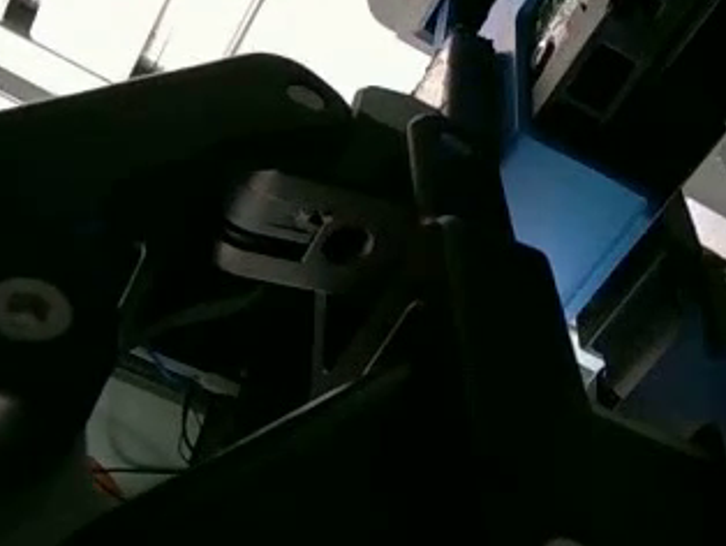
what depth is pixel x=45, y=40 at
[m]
0.285 metres
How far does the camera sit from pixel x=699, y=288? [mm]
112 millimetres
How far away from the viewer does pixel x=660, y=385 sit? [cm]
11.2 centimetres
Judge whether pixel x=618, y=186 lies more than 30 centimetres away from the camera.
No
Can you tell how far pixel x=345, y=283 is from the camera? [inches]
4.3 inches
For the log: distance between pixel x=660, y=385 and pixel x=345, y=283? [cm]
4.1 centimetres
